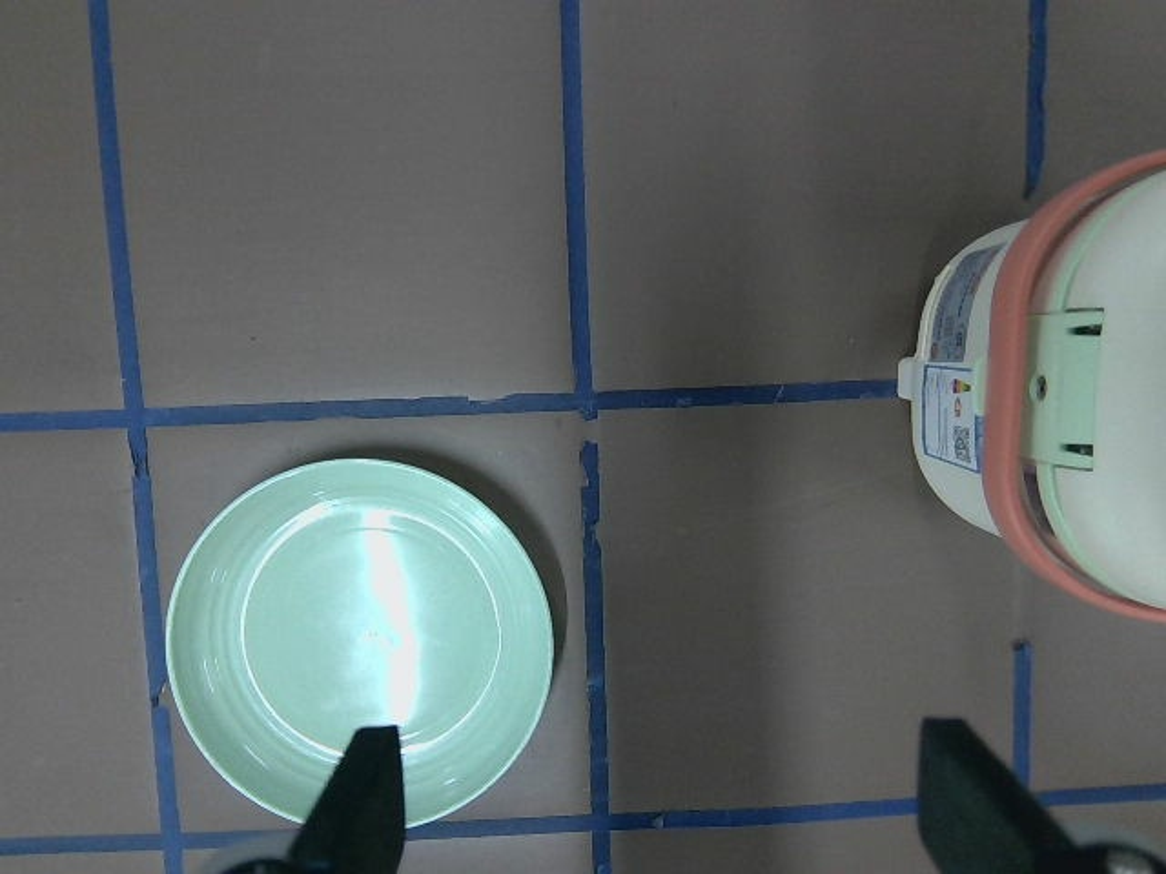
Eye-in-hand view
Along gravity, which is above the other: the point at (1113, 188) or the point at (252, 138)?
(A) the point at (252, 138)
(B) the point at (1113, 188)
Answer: (B) the point at (1113, 188)
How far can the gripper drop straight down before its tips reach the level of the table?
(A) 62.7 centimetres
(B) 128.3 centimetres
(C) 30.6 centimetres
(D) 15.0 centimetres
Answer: (C) 30.6 centimetres
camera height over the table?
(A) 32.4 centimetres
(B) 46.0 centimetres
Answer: (B) 46.0 centimetres
